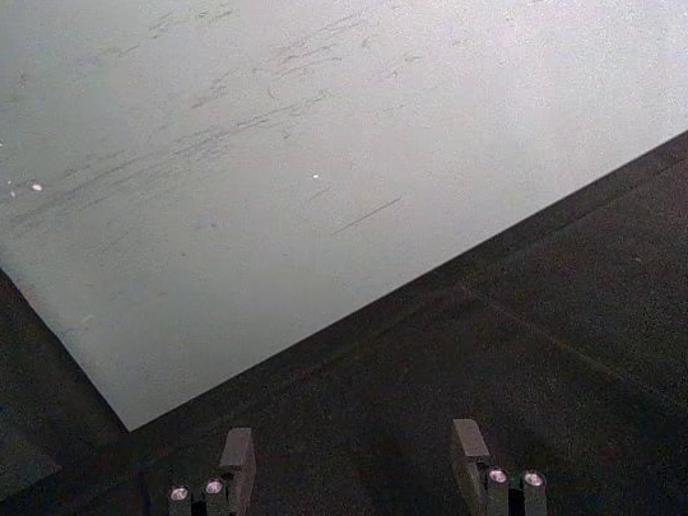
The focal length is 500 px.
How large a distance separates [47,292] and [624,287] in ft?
2.078

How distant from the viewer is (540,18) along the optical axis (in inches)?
29.55

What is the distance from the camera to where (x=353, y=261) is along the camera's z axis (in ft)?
2.515

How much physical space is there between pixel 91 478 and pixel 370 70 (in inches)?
22.43

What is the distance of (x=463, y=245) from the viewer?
2.727 ft

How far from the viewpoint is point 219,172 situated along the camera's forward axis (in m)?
0.654

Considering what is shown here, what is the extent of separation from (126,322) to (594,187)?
58.7 cm

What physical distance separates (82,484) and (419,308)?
29.2cm

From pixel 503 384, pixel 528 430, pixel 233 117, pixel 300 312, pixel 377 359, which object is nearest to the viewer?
pixel 528 430

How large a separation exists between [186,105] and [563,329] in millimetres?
498

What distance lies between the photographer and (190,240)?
2.191 ft

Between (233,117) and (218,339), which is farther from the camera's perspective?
(218,339)

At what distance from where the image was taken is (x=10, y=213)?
58.3 cm

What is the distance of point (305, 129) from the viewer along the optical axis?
67.6 cm

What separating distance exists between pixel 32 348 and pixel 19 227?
14.5 cm

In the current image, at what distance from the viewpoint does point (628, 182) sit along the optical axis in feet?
1.534

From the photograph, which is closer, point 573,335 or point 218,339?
point 573,335

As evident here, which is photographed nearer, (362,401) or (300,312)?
(362,401)

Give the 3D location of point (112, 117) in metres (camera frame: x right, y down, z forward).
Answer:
(-0.277, -0.168, 0.588)

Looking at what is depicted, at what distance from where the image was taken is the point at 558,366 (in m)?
0.317

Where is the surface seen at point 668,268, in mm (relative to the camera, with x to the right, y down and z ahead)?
(230, 7, 359)

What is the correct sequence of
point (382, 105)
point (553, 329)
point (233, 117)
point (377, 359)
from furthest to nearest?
1. point (382, 105)
2. point (233, 117)
3. point (377, 359)
4. point (553, 329)

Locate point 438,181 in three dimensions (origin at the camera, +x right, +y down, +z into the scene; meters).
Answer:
(0.146, -0.118, 0.776)
